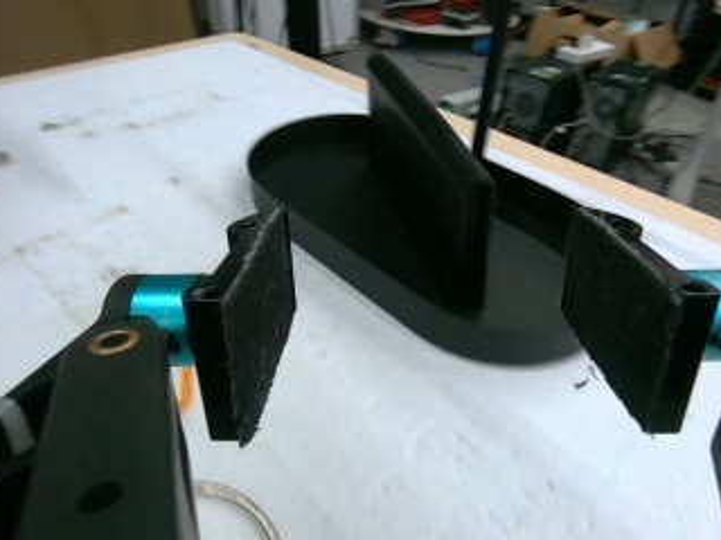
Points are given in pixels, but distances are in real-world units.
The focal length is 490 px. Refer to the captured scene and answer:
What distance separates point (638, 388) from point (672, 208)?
413 mm

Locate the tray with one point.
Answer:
[363, 241]

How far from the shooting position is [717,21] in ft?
6.92

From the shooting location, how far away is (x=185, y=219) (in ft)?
1.19

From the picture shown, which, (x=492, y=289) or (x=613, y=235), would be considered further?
(x=492, y=289)

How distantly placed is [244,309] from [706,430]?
251 millimetres

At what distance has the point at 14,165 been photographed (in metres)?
0.42

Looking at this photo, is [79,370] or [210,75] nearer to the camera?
[79,370]

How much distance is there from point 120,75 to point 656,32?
92.24 inches

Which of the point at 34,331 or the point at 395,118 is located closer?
the point at 34,331

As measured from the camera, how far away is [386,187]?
384mm

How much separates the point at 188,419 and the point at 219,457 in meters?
0.03

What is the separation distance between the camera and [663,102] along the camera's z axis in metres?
2.10

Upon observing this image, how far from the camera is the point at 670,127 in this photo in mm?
1932

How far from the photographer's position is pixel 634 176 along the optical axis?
66.98 inches

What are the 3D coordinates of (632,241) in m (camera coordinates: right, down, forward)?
(0.050, -0.005, 0.088)

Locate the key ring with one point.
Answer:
(233, 507)

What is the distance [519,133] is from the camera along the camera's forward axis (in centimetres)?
162.8

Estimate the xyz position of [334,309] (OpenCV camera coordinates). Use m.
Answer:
(-0.015, 0.023, 0.293)
